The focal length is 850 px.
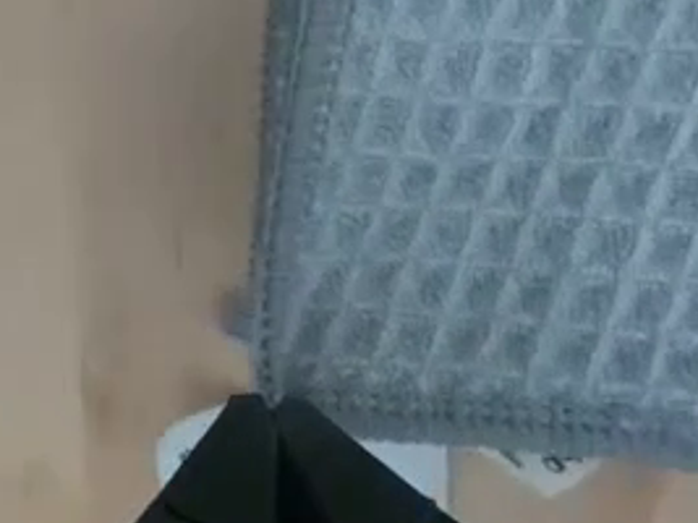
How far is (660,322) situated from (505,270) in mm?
23

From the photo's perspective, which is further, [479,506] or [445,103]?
[479,506]

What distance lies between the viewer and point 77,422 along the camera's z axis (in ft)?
0.50

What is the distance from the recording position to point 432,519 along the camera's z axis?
0.241ft

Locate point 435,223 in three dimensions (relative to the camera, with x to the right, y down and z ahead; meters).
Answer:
(0.012, -0.005, 0.127)

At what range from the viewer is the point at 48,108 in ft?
0.43

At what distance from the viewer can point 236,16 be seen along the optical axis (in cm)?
12.5

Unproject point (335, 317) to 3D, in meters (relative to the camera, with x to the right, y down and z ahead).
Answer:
(-0.002, 0.009, 0.131)

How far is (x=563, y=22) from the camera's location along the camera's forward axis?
118mm

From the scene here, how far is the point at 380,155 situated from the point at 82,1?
5.2cm

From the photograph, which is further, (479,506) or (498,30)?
(479,506)

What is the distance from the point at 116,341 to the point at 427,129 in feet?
0.21

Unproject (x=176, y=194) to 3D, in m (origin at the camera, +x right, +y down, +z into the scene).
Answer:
(-0.028, -0.011, 0.135)

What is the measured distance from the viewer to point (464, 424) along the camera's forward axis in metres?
0.14

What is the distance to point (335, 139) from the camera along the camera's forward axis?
0.12 m

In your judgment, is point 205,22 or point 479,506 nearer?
point 205,22

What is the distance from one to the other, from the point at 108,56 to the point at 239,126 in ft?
0.08

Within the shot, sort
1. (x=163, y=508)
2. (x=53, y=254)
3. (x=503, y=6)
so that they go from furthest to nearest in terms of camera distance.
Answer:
(x=53, y=254) → (x=503, y=6) → (x=163, y=508)

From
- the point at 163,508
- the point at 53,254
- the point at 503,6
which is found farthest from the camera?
the point at 53,254

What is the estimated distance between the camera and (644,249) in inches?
5.03

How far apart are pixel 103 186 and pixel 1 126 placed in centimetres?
2.0

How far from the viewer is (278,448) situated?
0.09 meters
